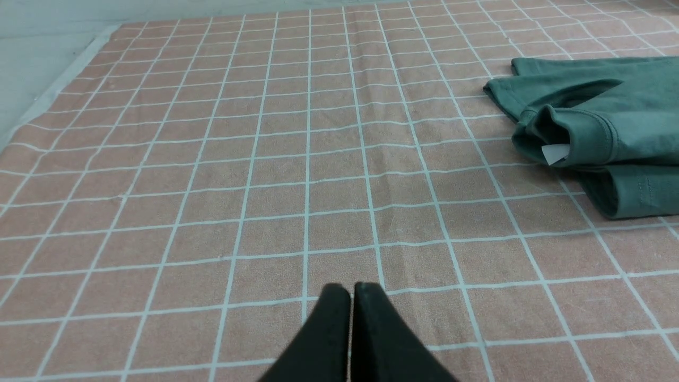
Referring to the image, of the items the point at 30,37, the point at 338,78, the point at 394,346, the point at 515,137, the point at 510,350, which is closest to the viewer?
the point at 394,346

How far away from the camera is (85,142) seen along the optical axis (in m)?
0.450

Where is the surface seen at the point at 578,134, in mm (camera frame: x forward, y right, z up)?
(302, 149, 39)

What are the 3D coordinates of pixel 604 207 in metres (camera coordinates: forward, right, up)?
(0.324, 0.177, -0.007)

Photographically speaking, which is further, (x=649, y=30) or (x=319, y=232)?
(x=649, y=30)

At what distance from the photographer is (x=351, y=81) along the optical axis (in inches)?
20.37

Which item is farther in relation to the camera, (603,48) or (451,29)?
(451,29)

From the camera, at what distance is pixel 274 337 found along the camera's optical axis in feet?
0.879

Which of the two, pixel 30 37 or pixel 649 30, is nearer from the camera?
pixel 649 30

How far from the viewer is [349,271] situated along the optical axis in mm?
302

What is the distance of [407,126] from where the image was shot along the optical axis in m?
0.435

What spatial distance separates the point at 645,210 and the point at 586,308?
86 millimetres

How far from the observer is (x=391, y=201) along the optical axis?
1.158 ft

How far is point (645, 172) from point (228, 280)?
0.274 meters

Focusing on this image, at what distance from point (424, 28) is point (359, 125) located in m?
0.255

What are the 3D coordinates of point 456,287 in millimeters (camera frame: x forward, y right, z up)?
(287, 69, -54)

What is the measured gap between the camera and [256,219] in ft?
1.142

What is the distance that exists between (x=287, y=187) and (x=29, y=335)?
19.1 cm

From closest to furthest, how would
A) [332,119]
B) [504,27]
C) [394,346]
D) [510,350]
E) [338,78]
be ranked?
[394,346] → [510,350] → [332,119] → [338,78] → [504,27]

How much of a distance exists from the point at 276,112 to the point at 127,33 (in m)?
0.348

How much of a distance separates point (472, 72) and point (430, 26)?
5.74 inches

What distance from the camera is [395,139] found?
0.418 m

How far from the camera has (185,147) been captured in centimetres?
43.3
